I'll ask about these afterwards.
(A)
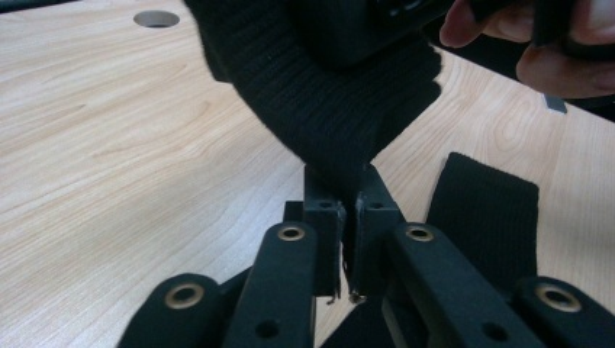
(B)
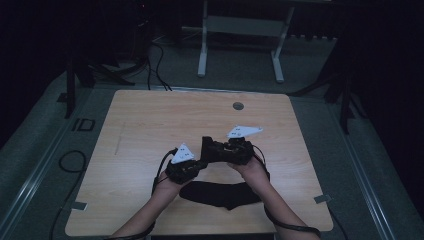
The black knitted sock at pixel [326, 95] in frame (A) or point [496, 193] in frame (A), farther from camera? Point [496, 193] in frame (A)
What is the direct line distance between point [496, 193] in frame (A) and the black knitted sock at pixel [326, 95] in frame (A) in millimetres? 202 mm
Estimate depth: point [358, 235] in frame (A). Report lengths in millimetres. 83 mm
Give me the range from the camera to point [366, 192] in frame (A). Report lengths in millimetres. 90 mm
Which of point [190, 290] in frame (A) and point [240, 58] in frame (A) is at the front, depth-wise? Point [190, 290] in frame (A)
